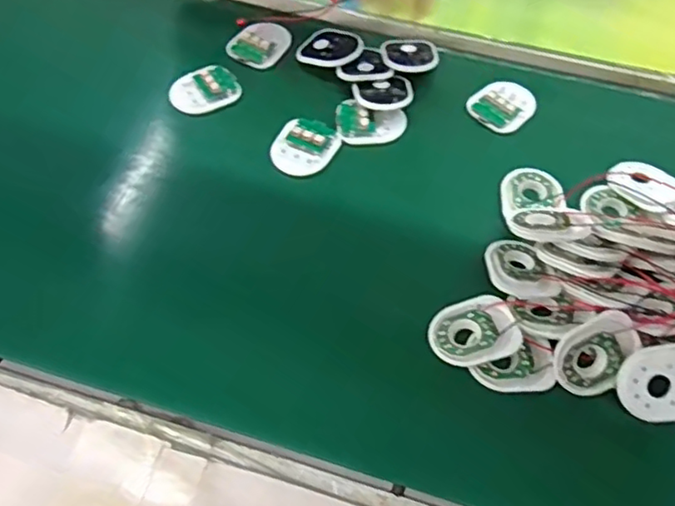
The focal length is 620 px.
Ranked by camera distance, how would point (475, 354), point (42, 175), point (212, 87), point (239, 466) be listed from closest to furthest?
point (239, 466) < point (475, 354) < point (212, 87) < point (42, 175)

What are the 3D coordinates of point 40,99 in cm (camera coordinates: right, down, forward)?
(-63.7, -33.0, 133.9)

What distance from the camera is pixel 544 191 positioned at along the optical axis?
19.14 inches

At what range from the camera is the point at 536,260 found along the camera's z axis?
44.6cm

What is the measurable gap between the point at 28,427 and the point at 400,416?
0.241 metres

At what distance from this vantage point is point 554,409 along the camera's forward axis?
0.429 meters

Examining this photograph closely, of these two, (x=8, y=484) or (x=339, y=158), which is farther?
(x=339, y=158)

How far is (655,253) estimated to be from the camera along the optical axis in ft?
1.405

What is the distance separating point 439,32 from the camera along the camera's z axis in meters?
0.582

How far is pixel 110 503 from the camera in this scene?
359mm

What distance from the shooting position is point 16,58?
1.198 m

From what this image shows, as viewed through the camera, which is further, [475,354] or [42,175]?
[42,175]

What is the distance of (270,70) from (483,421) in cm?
35.6

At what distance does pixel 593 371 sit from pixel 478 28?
13.69 inches

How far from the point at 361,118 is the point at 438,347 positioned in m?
0.216

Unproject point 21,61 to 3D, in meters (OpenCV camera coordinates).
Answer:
(-0.612, -0.372, 1.209)

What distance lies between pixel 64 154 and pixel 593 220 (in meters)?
1.289

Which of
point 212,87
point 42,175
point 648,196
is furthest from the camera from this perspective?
point 42,175

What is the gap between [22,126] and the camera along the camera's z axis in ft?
4.463

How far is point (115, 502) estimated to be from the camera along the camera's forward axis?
1.179 ft

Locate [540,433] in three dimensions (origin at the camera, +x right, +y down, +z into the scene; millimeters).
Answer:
(143, 126, 429)

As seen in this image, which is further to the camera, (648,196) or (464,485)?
(648,196)

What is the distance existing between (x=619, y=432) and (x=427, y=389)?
131 mm
